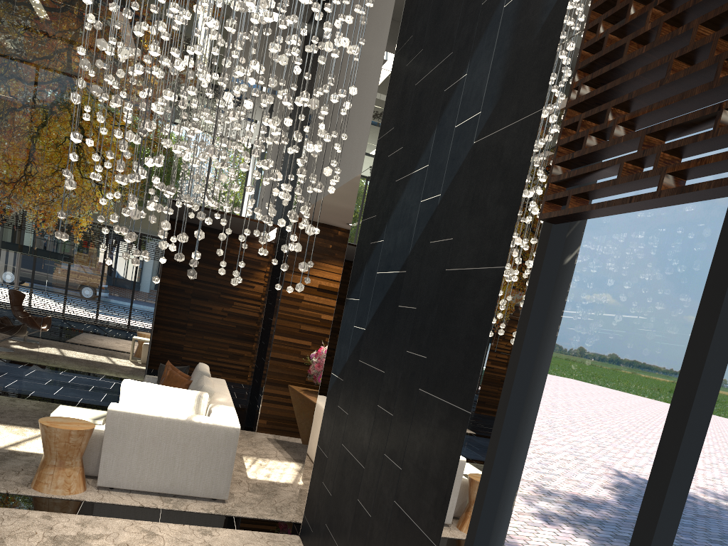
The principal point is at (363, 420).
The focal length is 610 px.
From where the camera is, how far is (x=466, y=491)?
2293 mm

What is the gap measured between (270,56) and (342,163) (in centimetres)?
228

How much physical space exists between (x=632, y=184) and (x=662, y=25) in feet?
1.21

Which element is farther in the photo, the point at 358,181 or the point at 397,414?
the point at 358,181

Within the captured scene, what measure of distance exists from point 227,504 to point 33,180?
491cm

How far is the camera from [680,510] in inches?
52.3

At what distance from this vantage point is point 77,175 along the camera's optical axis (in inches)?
288

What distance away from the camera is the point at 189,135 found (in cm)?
305

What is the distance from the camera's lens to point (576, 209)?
1692 millimetres

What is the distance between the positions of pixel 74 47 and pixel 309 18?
3.19 m

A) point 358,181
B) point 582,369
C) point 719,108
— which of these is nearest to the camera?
point 719,108

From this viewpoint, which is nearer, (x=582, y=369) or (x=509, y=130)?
(x=582, y=369)

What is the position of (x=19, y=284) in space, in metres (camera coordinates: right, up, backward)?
(-4.61, 1.81, -8.20)

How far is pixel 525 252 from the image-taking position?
2.14 metres

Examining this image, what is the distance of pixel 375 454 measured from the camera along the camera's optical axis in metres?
3.35

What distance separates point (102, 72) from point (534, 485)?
25.1 feet

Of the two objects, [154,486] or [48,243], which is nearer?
[154,486]

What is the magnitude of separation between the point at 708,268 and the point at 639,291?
208 mm

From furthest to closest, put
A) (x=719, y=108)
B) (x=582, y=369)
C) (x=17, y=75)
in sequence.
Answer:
(x=17, y=75) → (x=582, y=369) → (x=719, y=108)

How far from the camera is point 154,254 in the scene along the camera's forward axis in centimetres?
855

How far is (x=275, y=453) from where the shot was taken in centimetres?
719

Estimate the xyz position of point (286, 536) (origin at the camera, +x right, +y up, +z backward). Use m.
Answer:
(-0.59, -0.89, -4.70)

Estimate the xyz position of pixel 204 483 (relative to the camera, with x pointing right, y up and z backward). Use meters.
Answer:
(-1.31, -0.52, -5.05)
